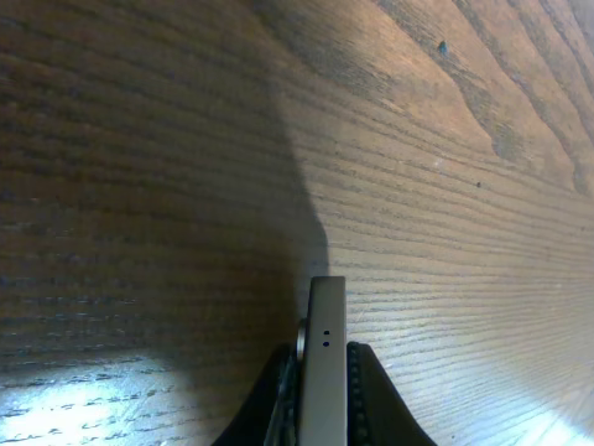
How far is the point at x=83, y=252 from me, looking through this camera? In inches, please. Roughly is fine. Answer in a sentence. The distance from the camera to the point at x=83, y=252 is 3 in.
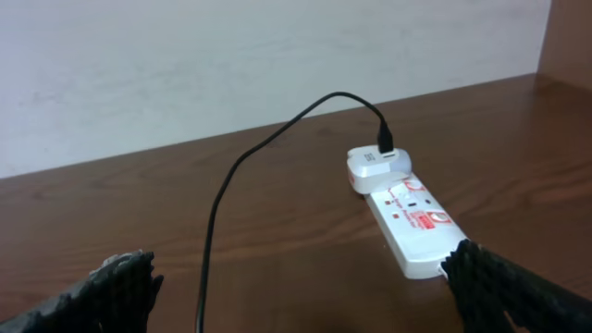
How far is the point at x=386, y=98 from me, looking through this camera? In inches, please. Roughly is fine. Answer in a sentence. The distance from the camera to the point at x=386, y=98 is 25 in.
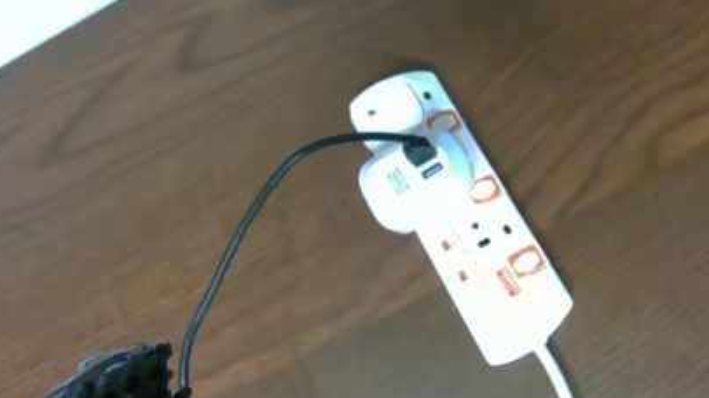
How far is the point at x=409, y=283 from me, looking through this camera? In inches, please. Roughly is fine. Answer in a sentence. The distance from the camera to the point at x=409, y=283 is 16 in.
